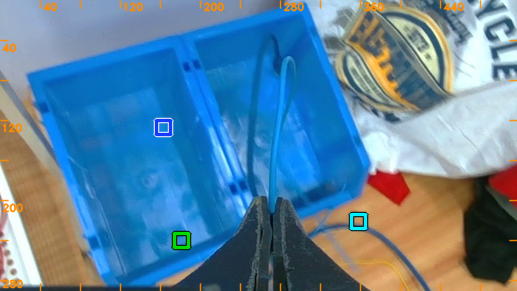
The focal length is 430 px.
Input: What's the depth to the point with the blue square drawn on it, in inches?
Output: Around 21.3 inches
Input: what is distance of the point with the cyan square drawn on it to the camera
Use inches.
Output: Around 22.3 inches
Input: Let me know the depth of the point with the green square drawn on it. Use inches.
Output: Around 20.4 inches
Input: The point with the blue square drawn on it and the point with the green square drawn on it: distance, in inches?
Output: Around 5.5 inches
